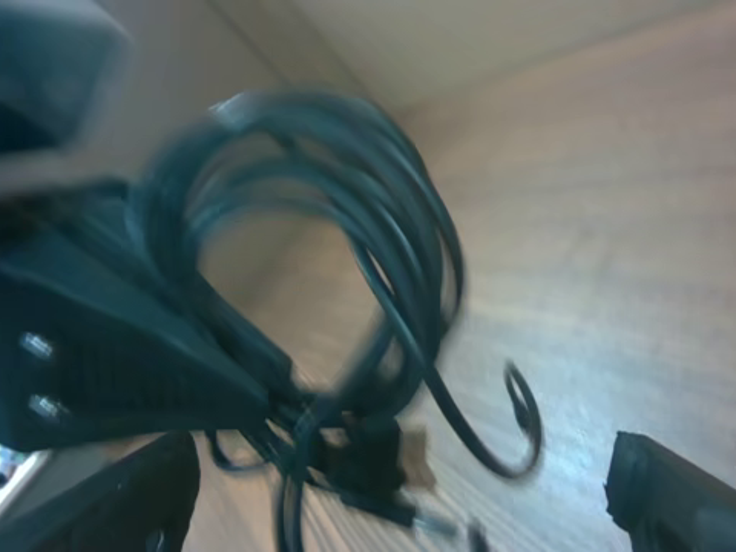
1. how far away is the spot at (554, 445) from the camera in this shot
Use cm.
29.9 cm.
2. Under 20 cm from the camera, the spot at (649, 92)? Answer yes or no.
No.
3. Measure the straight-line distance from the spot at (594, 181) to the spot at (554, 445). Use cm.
24.1 cm.
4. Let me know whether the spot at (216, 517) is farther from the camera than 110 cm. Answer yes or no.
No.
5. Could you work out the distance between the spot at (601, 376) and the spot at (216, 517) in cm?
41.4 cm.
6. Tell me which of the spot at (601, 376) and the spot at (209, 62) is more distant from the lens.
The spot at (209, 62).
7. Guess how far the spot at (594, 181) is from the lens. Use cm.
42.3 cm.
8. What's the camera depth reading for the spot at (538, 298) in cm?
38.5 cm.
